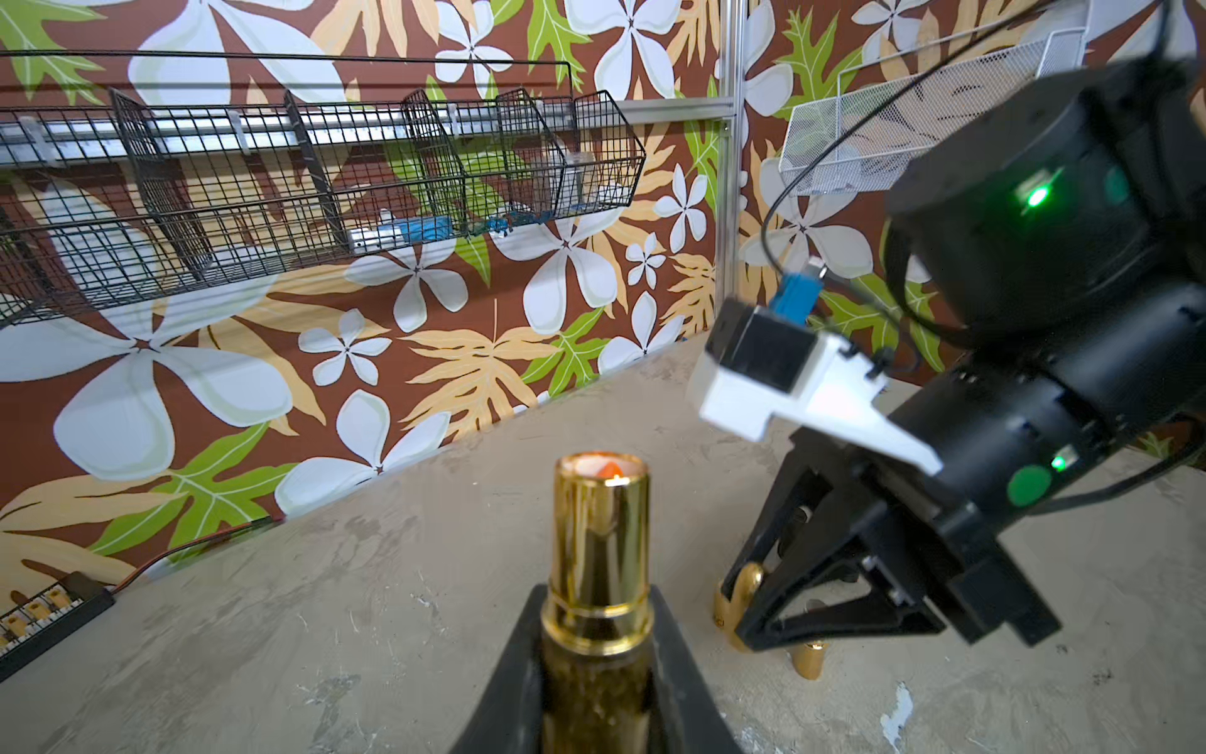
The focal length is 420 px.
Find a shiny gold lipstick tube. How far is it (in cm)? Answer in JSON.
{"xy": [597, 616], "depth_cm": 6.5}
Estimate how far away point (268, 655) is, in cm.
35.9
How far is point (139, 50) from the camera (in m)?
0.369
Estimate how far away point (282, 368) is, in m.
0.498
